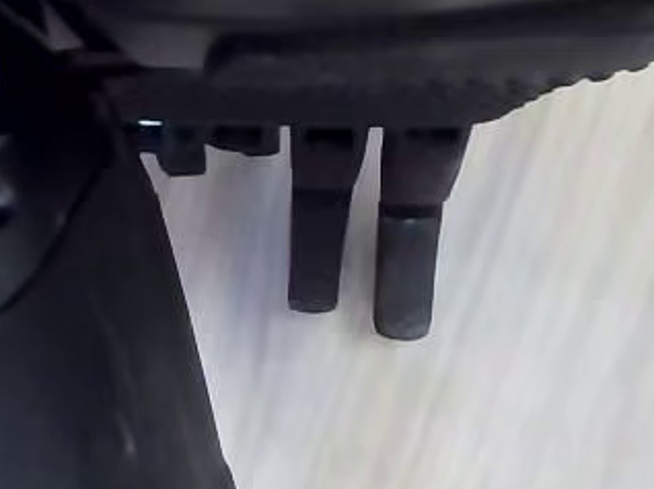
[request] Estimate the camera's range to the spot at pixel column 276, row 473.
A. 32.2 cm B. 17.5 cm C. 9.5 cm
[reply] B.
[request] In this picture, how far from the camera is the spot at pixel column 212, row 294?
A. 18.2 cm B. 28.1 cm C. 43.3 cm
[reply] A.
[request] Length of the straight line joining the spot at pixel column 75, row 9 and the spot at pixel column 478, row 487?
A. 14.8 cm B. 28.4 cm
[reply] A.
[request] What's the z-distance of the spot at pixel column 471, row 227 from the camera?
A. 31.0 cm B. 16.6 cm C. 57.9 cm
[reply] B.
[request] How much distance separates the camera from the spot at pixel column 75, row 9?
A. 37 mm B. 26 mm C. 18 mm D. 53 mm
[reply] D.
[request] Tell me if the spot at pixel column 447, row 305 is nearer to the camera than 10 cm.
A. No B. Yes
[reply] A.
